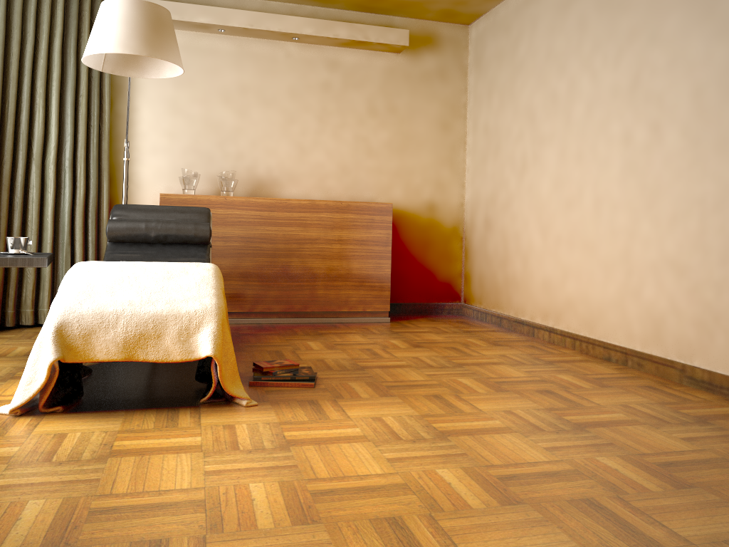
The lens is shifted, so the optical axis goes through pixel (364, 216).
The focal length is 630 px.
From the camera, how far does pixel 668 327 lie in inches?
120

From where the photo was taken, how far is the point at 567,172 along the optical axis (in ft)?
12.9

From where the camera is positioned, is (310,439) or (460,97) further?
(460,97)

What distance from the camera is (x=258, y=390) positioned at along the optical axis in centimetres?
260

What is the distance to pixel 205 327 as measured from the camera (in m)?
2.32

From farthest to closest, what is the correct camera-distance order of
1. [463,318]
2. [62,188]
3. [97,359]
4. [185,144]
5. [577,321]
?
[463,318] → [185,144] → [62,188] → [577,321] → [97,359]

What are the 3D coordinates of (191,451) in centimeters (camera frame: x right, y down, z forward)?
(-51, 70, 187)

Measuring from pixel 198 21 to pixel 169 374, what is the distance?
278cm

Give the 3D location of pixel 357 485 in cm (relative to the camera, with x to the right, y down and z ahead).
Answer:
(-2, 71, 165)

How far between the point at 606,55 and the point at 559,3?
0.67m

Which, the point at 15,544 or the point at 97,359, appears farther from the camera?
the point at 97,359

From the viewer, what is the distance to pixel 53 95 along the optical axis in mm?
4081

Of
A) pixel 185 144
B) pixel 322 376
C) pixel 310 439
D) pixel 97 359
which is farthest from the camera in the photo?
pixel 185 144

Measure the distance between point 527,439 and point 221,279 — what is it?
1372 millimetres

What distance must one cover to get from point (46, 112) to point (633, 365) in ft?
12.6

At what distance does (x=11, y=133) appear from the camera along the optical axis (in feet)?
12.6

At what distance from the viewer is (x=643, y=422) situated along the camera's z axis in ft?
7.55

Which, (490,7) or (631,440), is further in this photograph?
(490,7)

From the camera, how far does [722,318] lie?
2747mm

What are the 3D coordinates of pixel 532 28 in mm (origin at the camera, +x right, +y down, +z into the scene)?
(1175, -1311, 4387)

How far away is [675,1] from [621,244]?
49.3 inches

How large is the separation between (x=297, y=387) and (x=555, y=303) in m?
2.01

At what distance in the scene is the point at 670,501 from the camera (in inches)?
63.4
